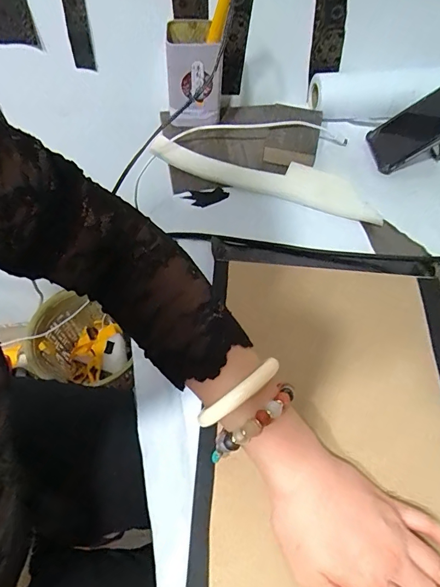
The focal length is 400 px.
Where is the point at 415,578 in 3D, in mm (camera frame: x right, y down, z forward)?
(136, 198, 281)

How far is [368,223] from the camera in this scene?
0.499 metres

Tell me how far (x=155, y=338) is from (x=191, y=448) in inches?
5.45

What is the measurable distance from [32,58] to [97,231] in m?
0.386

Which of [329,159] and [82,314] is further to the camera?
[82,314]

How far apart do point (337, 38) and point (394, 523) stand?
1.965ft

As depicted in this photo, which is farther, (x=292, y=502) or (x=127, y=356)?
(x=127, y=356)

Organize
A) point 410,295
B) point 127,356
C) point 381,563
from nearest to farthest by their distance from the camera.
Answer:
point 381,563 < point 410,295 < point 127,356

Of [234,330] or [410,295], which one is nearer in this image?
[234,330]

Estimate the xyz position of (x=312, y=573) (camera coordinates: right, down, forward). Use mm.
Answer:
(63, 191, 277)

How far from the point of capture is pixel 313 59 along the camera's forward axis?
63.1cm

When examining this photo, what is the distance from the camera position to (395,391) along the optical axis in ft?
1.229

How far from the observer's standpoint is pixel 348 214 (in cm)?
50.2

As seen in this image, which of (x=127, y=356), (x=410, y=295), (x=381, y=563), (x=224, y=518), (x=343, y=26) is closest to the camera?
(x=381, y=563)

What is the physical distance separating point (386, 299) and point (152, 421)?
0.276 meters

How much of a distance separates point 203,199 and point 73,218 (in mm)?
268

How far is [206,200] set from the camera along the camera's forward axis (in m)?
0.528

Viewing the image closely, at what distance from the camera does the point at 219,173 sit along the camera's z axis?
0.526m

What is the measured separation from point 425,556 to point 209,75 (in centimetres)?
54.8

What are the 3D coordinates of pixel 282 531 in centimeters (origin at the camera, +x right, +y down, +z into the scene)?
(4.4, 17.0, 28.7)

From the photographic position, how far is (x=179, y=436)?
406 mm

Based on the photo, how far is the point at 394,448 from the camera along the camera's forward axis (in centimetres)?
35.3

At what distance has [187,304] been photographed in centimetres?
30.5
